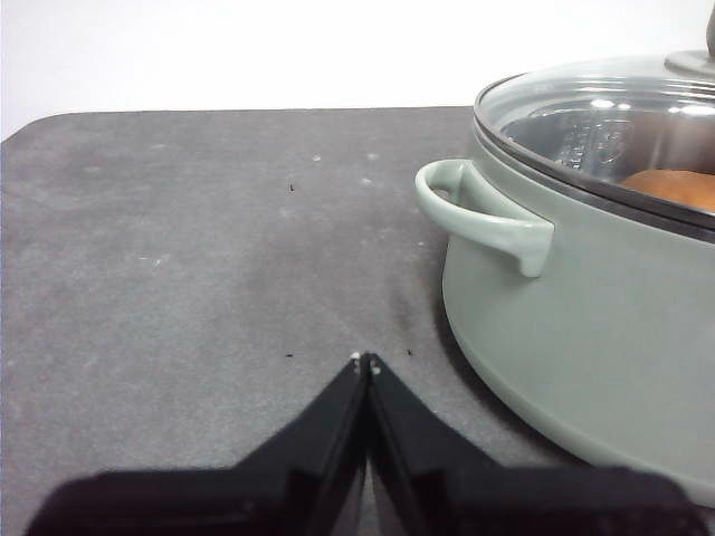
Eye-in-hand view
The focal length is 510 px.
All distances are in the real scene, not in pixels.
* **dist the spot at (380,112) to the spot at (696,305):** 24.1 inches
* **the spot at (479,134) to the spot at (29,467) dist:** 10.6 inches
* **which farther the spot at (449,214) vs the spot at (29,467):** the spot at (29,467)
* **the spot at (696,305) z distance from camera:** 6.7 inches
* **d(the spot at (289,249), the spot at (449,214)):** 9.0 inches
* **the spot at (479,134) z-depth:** 9.6 inches
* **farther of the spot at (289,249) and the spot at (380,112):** the spot at (380,112)
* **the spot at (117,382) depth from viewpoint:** 11.5 inches
